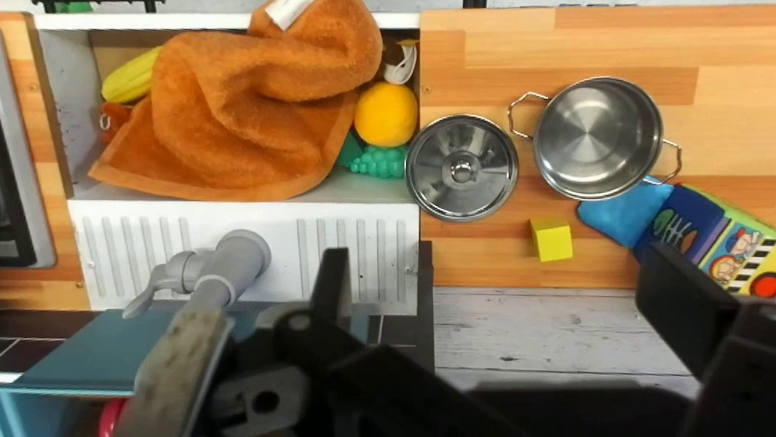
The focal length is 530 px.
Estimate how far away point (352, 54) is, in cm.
40.8
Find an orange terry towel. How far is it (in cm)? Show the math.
Position in the image: (234, 132)
Edge pixels: (166, 43), (341, 146)
Apparent span = sqrt((341 - 166)^2 + (146 - 43)^2) = 203 px
True span: about 17.1 cm
Depth = focal length * true span / apparent span = 530 * 17.1 / 203 = 44.6 cm
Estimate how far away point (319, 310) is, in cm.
11.3
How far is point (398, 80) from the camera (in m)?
0.476
